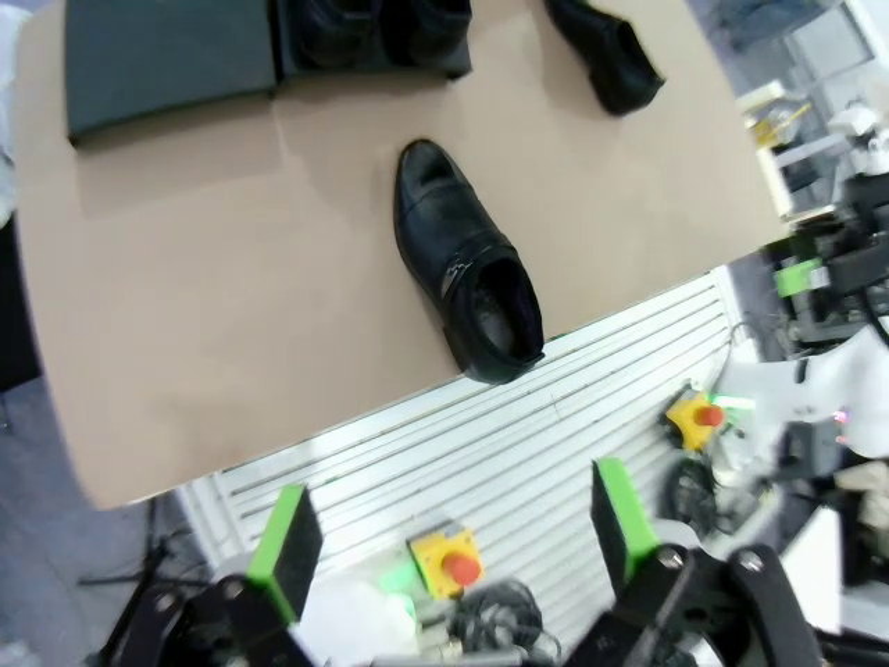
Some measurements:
[request] Grasp planning: width of the shoe?
1. 325 millimeters
2. 105 millimeters
3. 185 millimeters
[reply] 2.
